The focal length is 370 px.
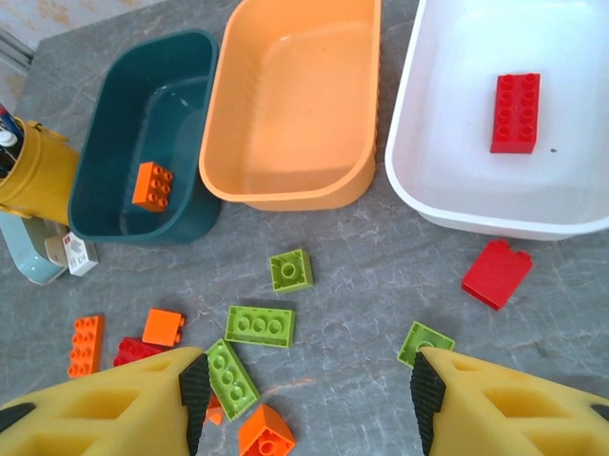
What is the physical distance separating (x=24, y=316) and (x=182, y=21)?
451mm

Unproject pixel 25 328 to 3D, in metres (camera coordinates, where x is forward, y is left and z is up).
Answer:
(0.458, 0.352, -0.129)

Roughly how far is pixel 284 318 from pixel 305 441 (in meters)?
0.100

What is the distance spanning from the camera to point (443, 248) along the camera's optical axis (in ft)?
1.010

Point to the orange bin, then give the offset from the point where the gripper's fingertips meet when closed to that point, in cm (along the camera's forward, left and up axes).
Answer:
(285, 104), offset (31.6, 2.5, 16.7)

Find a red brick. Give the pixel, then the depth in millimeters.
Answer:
(496, 274), 260 millimeters

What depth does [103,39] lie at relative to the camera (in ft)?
1.937

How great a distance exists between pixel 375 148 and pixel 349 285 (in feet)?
0.398

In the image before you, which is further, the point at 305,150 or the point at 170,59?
the point at 170,59

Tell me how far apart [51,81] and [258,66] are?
0.416m

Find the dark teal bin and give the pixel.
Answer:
[104,153]

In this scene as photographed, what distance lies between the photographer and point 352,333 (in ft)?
1.031

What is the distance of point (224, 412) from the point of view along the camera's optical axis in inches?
13.04

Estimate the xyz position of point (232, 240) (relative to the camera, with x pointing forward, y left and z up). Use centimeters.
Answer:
(38.6, 7.8, -1.7)

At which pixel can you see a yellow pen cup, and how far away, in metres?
[33,176], 0.384 metres

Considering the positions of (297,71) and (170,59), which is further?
(170,59)

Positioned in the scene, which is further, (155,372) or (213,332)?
(213,332)

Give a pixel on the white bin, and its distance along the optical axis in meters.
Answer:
[428, 142], 0.333 meters

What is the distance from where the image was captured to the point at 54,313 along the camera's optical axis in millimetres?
447

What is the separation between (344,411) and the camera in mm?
298

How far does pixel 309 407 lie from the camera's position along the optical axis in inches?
12.14

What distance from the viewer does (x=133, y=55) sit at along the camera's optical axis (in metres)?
0.438
